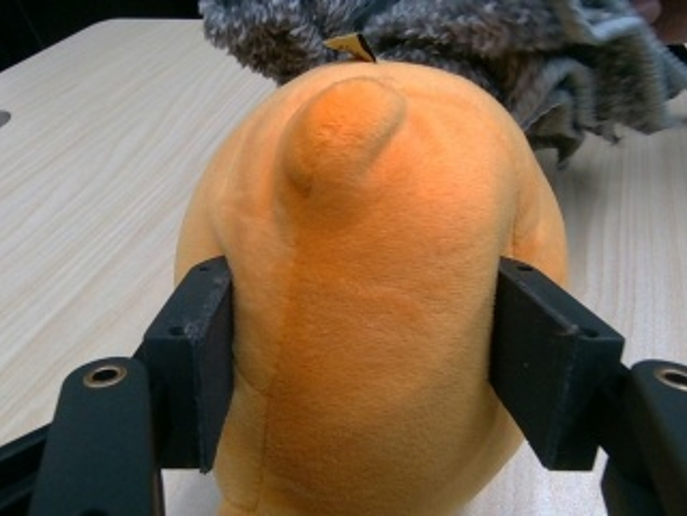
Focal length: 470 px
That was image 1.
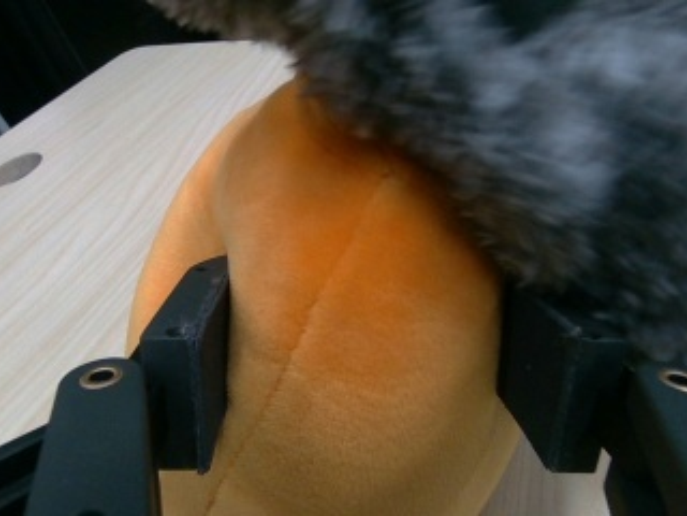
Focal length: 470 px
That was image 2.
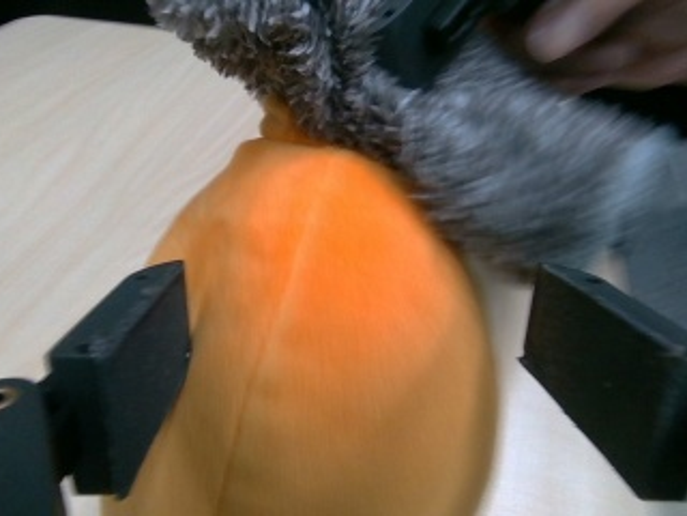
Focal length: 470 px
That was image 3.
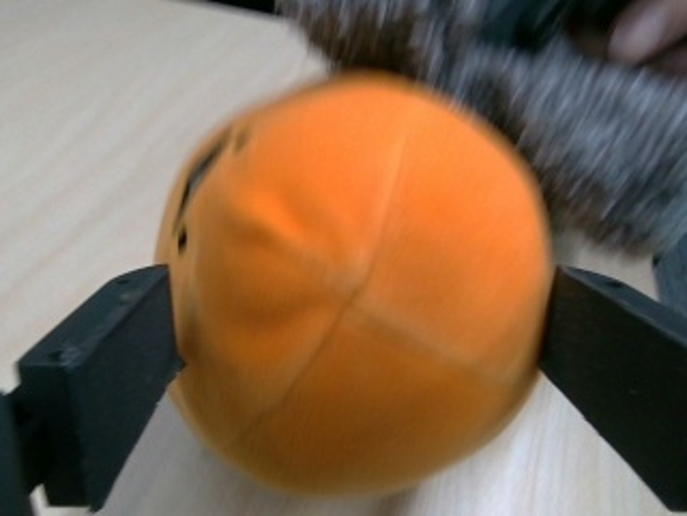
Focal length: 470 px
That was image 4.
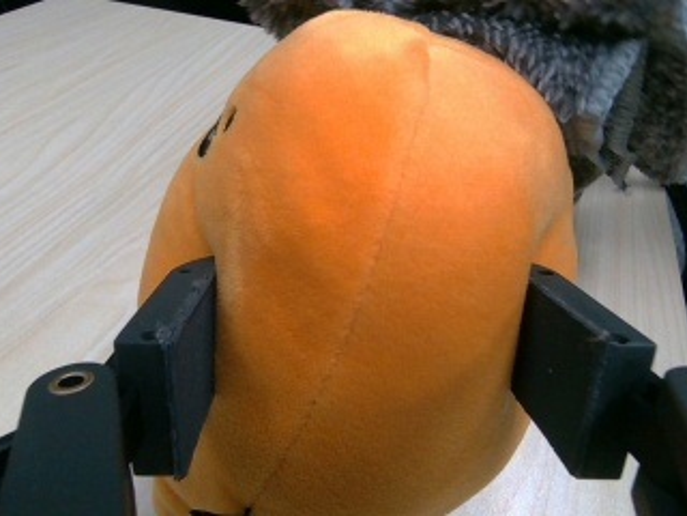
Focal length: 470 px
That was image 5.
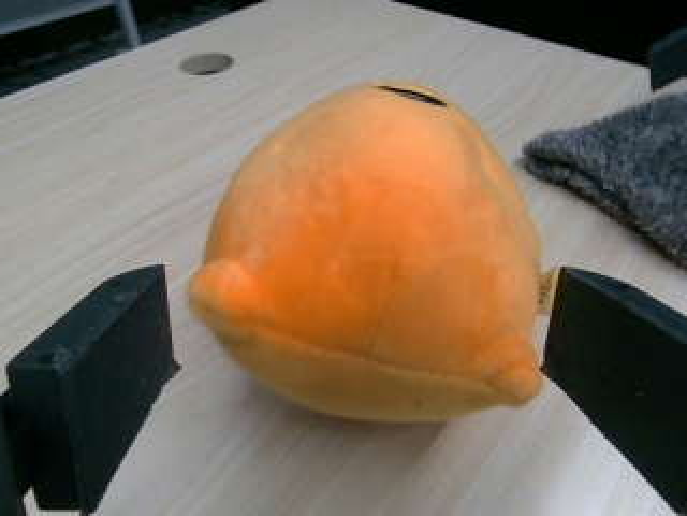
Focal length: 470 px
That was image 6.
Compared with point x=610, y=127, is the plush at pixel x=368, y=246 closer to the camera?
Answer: yes
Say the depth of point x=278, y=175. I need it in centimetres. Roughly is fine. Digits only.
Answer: 11
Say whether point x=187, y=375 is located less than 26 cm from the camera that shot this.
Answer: yes
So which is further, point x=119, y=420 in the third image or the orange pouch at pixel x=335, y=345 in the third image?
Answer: orange pouch at pixel x=335, y=345 in the third image
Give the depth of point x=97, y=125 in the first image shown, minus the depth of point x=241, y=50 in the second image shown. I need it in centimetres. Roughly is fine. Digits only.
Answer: -13
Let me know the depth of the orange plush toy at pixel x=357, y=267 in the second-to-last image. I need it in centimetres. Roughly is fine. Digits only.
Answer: 7
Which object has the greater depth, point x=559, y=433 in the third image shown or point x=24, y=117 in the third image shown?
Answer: point x=24, y=117 in the third image shown
